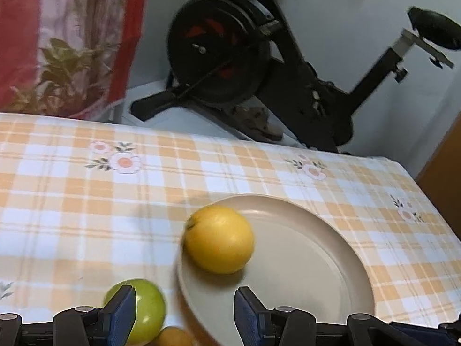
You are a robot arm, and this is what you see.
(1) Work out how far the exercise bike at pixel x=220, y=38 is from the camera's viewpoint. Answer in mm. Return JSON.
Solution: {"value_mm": 1226}
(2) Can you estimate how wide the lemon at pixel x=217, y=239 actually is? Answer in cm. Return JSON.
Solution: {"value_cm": 5.8}
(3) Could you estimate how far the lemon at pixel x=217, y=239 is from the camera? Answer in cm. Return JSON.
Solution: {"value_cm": 27.4}
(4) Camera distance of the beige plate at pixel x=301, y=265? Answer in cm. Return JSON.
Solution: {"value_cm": 33.6}
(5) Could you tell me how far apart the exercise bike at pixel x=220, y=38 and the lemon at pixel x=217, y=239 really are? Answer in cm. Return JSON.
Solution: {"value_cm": 117.7}
